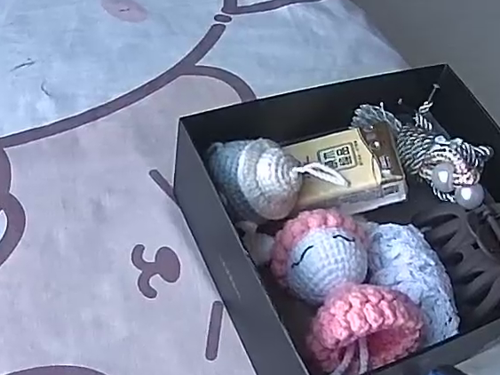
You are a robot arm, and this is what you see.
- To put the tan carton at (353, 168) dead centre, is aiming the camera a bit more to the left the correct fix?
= no
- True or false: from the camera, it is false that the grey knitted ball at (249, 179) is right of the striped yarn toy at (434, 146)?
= true
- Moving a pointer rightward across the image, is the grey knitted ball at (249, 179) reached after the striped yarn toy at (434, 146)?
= no
